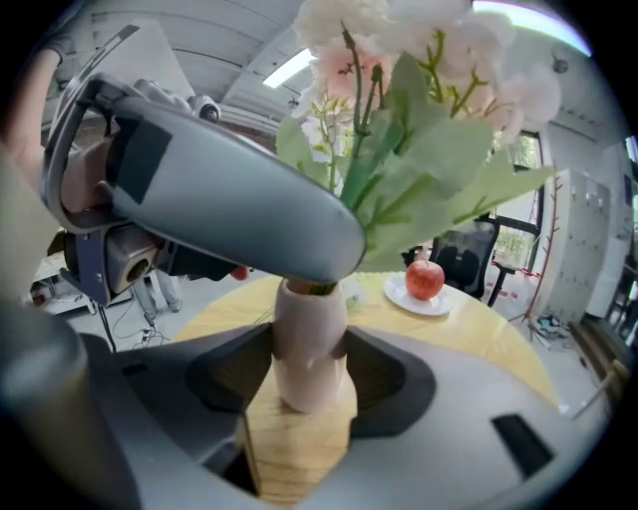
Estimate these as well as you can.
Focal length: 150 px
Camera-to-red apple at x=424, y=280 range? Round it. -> 24 cm
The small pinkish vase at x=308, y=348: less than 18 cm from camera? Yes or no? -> yes
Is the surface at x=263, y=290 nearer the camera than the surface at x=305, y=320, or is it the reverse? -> the surface at x=305, y=320
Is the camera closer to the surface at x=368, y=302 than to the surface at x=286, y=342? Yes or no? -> no
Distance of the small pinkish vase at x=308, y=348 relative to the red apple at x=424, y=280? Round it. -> 27 cm
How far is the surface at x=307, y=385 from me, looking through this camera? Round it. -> 8 cm
